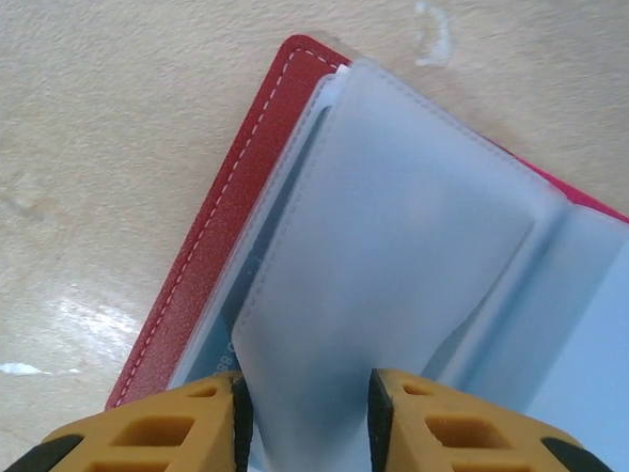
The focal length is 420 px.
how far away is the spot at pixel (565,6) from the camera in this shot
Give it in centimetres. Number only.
9.7
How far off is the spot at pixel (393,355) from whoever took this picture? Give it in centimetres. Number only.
8.8
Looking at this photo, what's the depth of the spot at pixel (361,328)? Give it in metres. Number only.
0.086
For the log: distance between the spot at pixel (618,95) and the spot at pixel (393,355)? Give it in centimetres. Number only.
8.1
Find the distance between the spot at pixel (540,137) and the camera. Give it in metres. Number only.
0.100
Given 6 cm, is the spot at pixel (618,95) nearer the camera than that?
no
